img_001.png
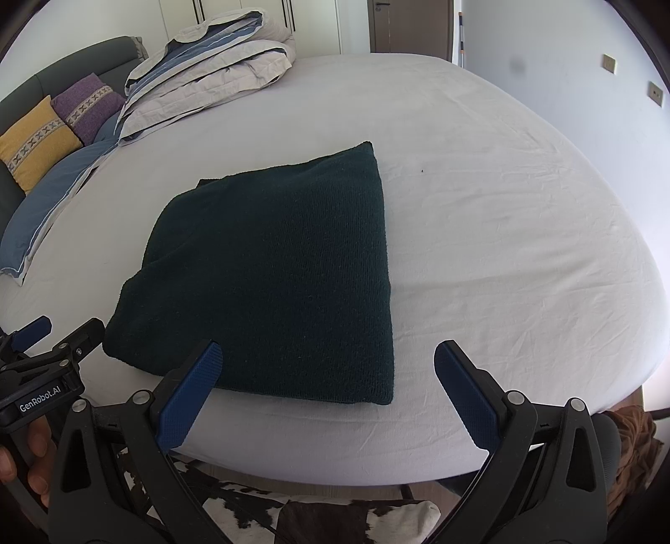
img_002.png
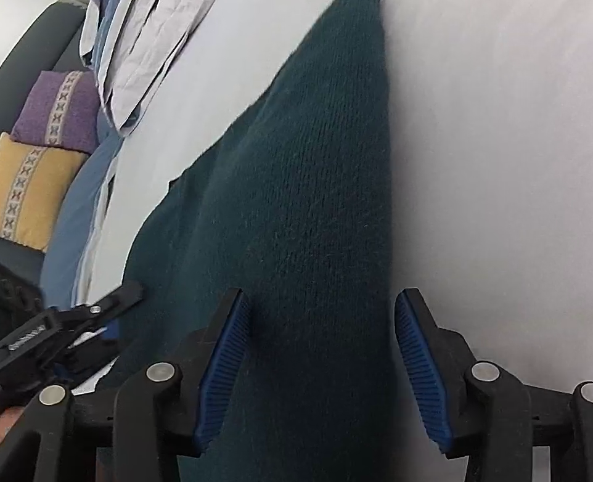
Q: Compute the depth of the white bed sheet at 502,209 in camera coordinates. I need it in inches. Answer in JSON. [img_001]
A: {"result_in": 10.0}
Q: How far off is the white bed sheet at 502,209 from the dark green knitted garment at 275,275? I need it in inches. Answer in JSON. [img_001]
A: {"result_in": 10.6}
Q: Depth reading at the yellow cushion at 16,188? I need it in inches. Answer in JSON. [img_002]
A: {"result_in": 48.9}
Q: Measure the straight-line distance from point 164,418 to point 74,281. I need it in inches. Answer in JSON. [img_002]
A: {"result_in": 48.4}
